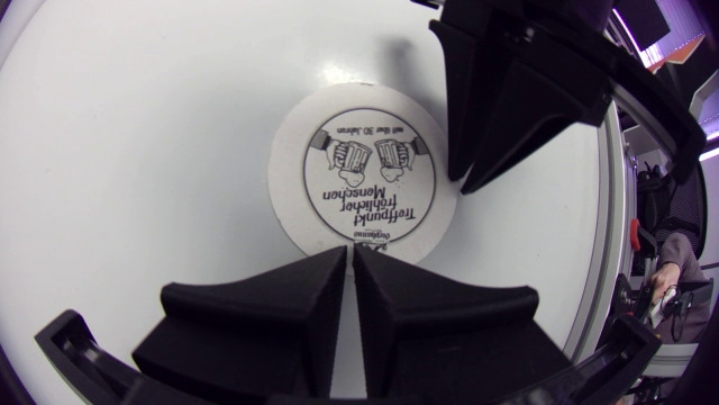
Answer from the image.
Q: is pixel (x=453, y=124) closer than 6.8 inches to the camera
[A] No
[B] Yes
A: B
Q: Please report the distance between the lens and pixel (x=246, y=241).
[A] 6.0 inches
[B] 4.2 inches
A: B
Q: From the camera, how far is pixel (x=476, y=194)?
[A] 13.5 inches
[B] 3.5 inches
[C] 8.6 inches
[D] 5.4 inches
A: D
